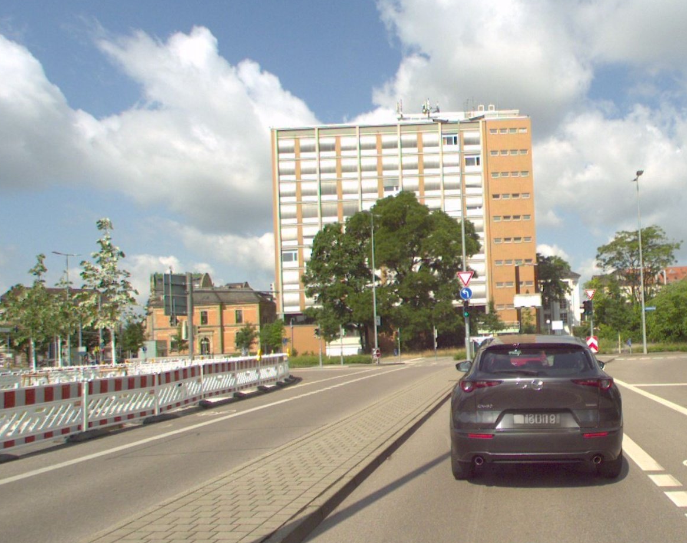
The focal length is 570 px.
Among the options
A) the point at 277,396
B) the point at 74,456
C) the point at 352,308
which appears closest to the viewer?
the point at 74,456

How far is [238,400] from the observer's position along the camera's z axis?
18.0m

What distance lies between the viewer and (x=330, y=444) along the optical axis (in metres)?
7.49

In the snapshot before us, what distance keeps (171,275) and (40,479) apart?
3006cm

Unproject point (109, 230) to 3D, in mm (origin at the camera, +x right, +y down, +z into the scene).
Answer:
(-7222, -1197, 21767)

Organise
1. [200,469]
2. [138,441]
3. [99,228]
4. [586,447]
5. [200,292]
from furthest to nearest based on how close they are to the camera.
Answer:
[200,292]
[99,228]
[138,441]
[200,469]
[586,447]

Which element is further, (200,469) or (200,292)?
(200,292)

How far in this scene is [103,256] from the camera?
21534 mm

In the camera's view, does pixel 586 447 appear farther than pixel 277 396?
No

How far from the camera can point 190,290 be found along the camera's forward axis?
3763cm

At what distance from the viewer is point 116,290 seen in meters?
22.0

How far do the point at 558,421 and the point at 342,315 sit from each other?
6428 cm

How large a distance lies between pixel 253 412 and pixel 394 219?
182 ft

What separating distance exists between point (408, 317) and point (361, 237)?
13930mm

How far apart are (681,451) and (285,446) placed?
5120mm

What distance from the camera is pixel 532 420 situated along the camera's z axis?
5.28 meters

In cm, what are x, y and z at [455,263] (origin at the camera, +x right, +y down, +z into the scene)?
(1479, -115, 7434)

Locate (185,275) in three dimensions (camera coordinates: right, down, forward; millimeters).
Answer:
(-8634, 422, 37428)

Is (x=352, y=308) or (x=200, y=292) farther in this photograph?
(x=352, y=308)

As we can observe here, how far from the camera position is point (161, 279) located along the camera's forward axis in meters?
36.7

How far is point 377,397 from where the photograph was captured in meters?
14.7

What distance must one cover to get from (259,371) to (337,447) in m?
13.4

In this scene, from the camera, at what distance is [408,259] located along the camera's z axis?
219 feet
